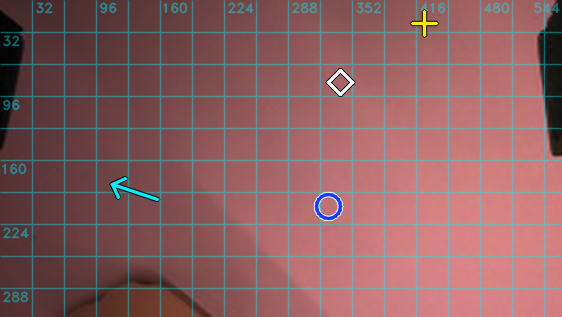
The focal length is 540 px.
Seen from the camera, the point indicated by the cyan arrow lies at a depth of 238 millimetres.
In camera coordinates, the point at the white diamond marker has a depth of 207 millimetres.
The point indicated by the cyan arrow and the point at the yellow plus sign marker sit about 145 millimetres from each other.
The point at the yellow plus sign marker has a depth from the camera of 192 millimetres.
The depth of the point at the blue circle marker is 236 millimetres.
